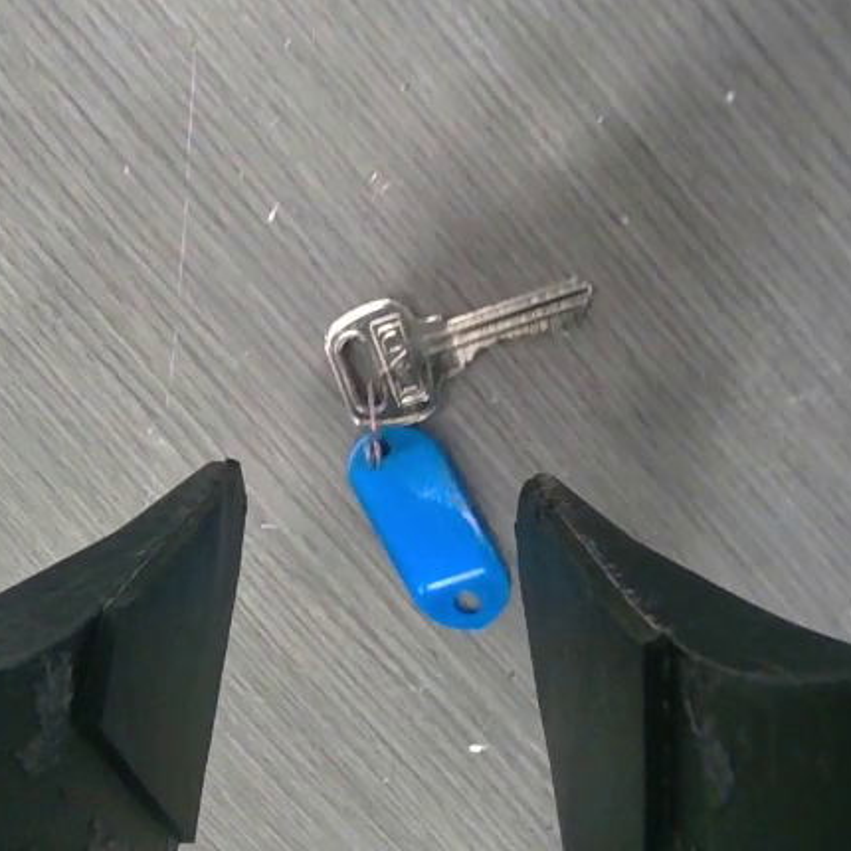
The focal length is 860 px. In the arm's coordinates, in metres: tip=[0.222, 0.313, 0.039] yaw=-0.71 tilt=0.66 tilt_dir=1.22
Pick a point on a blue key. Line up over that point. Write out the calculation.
Blue key: at (424, 515)
Going straight down, the gripper lands at: (410, 447)
Error right in the image ≈ 0.003 m
Error up in the image ≈ -0.014 m
Image right, in the arm's axes = (cos(yaw), sin(yaw)) = (cos(-0.71), sin(-0.71)) = (0.758, -0.652)
Image up, in the arm's axes = (-sin(yaw), cos(yaw)) = (0.652, 0.758)
Move = error right · image right + error up · image up = 0.003 · (0.758, -0.652) + (-0.014) · (0.652, 0.758) = (-0.007, -0.013) m
New position = tip + move = (0.222, 0.313) + (-0.007, -0.013) = (0.215, 0.300) m
Distance to move = √((-0.007)² + (-0.013)²) = 0.015 m
Lined up before the move (within 0.02 m)? 0.015 < 0.02, so yes
